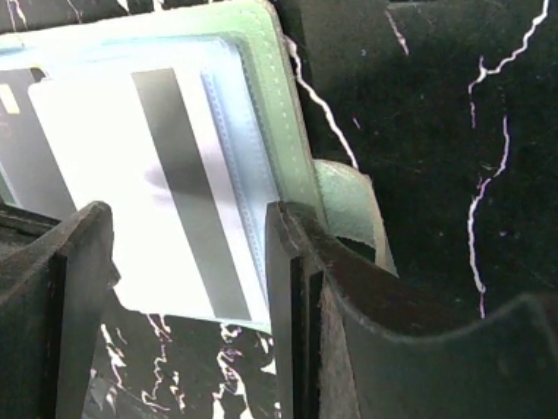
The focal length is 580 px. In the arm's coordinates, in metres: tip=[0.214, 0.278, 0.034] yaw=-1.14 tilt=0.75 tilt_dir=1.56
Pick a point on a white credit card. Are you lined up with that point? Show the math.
White credit card: pixel (128, 126)
Spot straight below the gripper: (215, 191)
Offset right in the image ≈ -0.029 m
Offset up in the image ≈ 0.010 m
Image right, in the arm's axes = (cos(yaw), sin(yaw)) = (cos(-1.14), sin(-1.14)) = (0.418, -0.909)
Image up, in the arm's axes = (-sin(yaw), cos(yaw)) = (0.909, 0.418)
Move = offset right × image right + offset up × image up = -0.029 × (0.418, -0.909) + 0.010 × (0.909, 0.418) = (-0.003, 0.031) m
Goal = tip + move = (0.214, 0.278) + (-0.003, 0.031) = (0.211, 0.309) m
Length of the move = √((-0.003)² + 0.031²) = 0.031 m
Lined up (within 0.02 m)? 0.031 ≥ 0.02, so no
